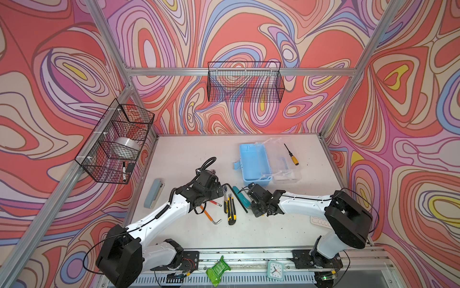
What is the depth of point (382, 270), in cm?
73.4
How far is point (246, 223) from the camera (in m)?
0.853
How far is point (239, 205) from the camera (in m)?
0.908
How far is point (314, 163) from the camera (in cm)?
109.8
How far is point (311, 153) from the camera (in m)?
1.149
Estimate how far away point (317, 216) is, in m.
0.529
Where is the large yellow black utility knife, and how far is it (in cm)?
(232, 218), 85.4 cm
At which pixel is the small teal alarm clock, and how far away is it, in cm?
(275, 269), 71.0 cm
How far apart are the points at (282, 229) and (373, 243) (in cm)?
44.4
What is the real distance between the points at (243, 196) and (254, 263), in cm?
30.4
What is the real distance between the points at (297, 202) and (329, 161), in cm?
68.0
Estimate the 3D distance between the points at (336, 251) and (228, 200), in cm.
49.5
